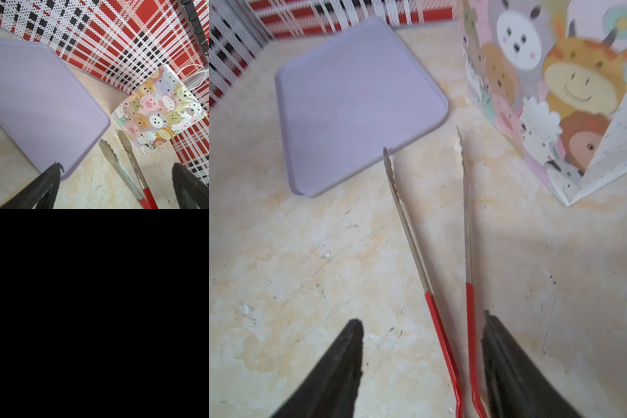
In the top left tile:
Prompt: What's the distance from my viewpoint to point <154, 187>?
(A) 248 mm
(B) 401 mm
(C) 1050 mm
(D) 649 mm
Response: B

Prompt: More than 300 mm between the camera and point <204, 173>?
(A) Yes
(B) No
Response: A

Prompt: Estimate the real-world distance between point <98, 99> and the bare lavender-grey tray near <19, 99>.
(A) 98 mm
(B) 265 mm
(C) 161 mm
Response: B

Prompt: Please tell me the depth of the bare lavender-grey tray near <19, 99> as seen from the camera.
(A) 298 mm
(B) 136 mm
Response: A

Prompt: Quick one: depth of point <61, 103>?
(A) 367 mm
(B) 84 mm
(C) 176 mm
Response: A

